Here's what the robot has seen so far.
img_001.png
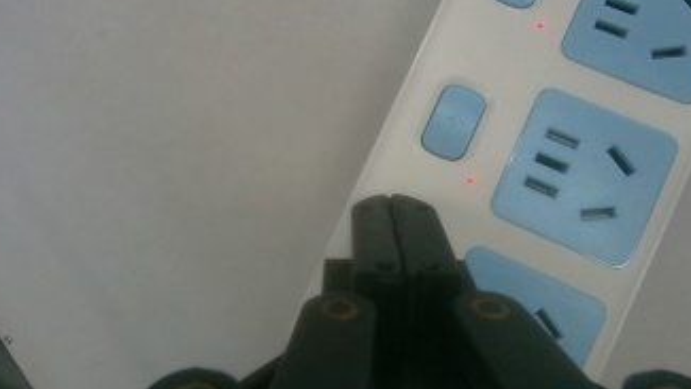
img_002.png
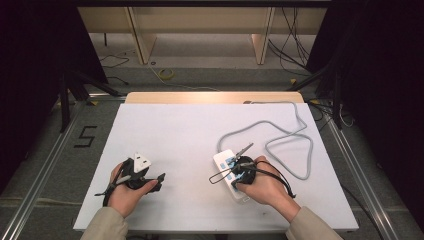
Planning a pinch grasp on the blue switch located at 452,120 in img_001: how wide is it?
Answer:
12 mm
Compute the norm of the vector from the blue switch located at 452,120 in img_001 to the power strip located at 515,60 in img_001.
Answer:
21 mm
